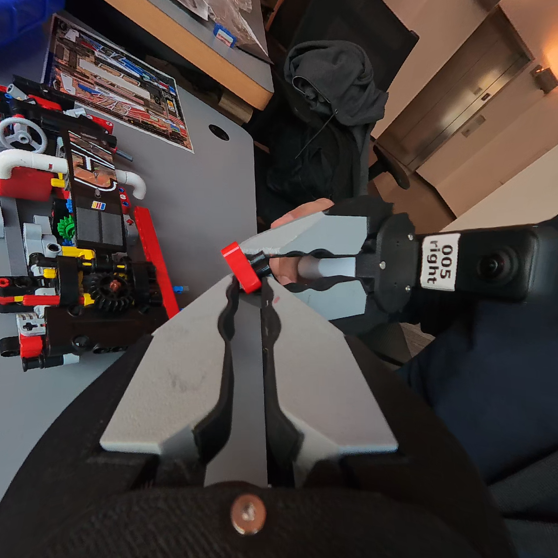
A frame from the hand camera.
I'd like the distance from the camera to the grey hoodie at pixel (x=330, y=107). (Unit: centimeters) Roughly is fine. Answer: 100 cm.
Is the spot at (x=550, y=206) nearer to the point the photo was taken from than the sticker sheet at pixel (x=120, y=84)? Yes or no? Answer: No.
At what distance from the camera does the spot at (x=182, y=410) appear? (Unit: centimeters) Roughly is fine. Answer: 7 cm.
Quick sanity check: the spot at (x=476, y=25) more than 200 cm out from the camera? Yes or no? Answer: Yes.
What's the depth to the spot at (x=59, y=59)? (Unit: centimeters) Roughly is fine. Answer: 33 cm.
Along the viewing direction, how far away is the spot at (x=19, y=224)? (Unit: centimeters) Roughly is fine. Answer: 19 cm.
